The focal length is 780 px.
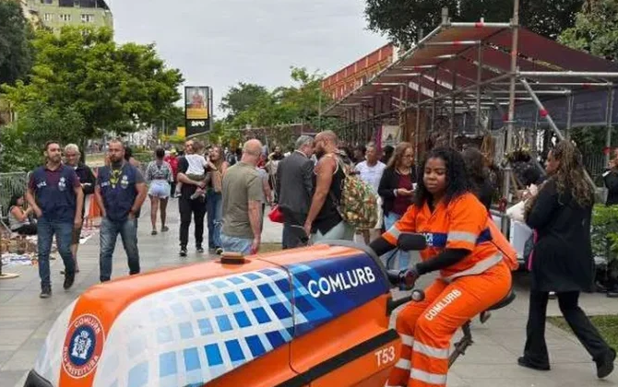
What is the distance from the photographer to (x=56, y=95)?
99.0 feet

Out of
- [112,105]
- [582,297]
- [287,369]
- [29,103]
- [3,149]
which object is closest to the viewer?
[287,369]

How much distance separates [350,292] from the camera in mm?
4017

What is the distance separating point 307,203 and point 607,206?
12.4 ft

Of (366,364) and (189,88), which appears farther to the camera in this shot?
(189,88)

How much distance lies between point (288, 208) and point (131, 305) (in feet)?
16.3

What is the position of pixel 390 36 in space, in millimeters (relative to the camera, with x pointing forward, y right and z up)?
(27049, 2716, 5293)

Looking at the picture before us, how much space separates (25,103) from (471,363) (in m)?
19.0

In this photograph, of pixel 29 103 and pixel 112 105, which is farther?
pixel 112 105

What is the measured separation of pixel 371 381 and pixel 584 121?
371 inches

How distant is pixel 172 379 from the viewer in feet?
10.00

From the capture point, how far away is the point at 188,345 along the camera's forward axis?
314 cm

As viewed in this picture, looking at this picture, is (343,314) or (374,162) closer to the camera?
(343,314)

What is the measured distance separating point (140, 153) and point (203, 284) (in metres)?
36.7

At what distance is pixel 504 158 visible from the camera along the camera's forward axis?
11555mm

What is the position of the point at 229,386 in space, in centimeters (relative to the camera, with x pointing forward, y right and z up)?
(332, -34, -83)

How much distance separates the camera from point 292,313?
11.9 feet

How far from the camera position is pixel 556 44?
1004 cm

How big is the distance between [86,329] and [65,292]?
21.4 feet

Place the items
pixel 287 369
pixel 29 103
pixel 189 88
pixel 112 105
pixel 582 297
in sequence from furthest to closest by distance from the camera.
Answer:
pixel 189 88 > pixel 112 105 > pixel 29 103 > pixel 582 297 > pixel 287 369

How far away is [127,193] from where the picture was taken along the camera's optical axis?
30.3ft

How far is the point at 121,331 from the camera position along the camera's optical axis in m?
3.08

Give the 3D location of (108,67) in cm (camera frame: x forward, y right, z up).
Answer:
(3219, -833, 523)
